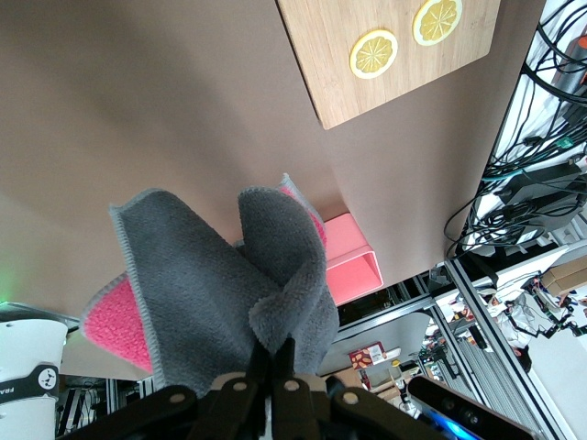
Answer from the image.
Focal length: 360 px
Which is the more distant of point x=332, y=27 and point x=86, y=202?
point x=86, y=202

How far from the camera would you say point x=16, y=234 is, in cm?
48.1 centimeters

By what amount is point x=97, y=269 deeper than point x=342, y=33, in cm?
23.5 centimeters

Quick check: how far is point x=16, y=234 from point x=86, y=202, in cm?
10.9 centimeters

